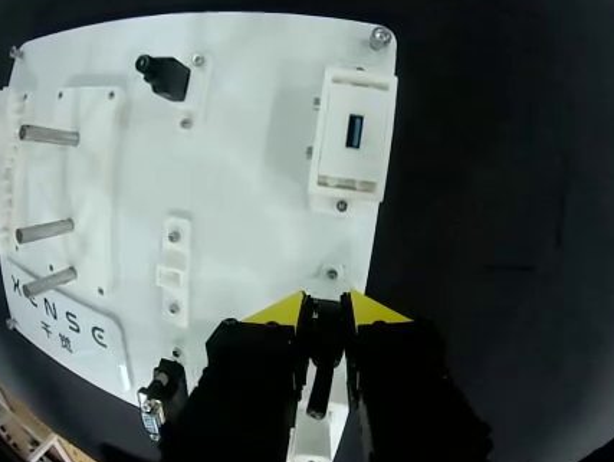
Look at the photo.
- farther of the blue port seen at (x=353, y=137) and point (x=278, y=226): Point (x=278, y=226)
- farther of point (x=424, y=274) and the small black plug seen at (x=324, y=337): Point (x=424, y=274)
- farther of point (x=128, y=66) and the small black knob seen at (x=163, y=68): Point (x=128, y=66)
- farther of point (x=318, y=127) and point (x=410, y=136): Point (x=410, y=136)
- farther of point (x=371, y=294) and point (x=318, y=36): Point (x=371, y=294)
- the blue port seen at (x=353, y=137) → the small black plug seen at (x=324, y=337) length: 7.0 cm
